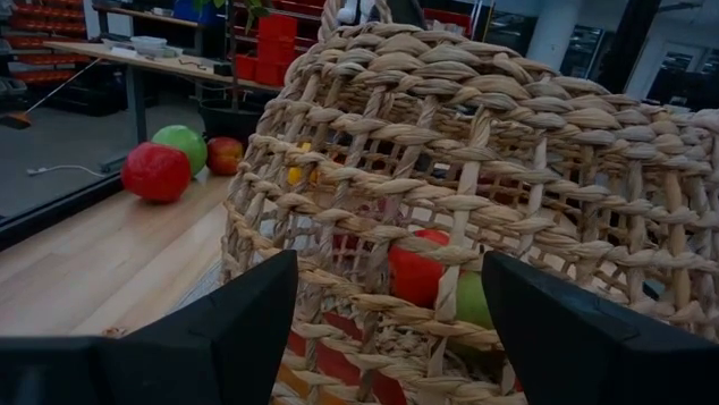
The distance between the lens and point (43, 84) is 311 centimetres.
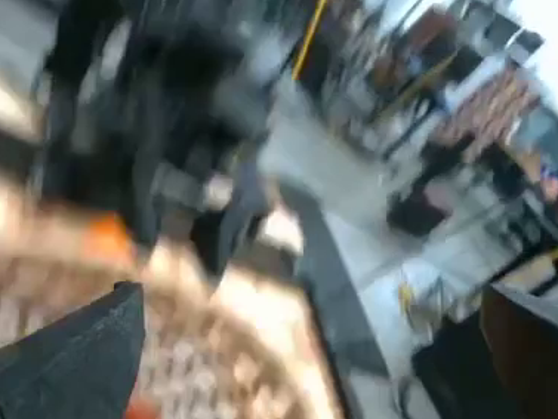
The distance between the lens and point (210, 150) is 36 centimetres.
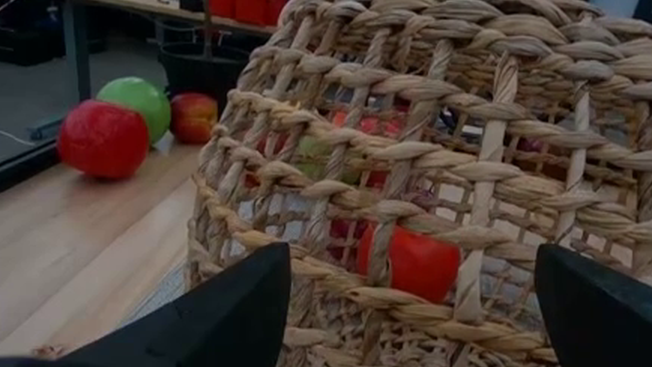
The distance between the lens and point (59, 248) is 41 centimetres.
